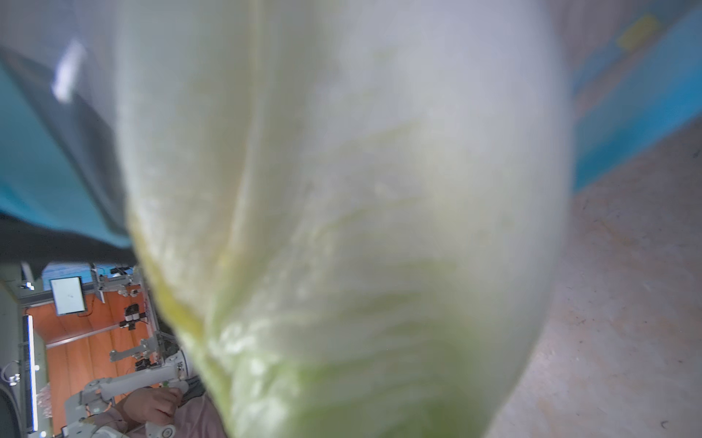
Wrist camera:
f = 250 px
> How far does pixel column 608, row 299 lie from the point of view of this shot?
around 15.6 centimeters
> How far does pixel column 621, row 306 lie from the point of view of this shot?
around 15.3 centimeters
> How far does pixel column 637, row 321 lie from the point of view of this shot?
around 14.9 centimeters
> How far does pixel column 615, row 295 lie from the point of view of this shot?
around 15.4 centimeters
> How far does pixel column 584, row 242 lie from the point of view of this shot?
around 16.1 centimeters
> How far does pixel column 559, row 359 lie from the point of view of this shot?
around 17.9 centimeters
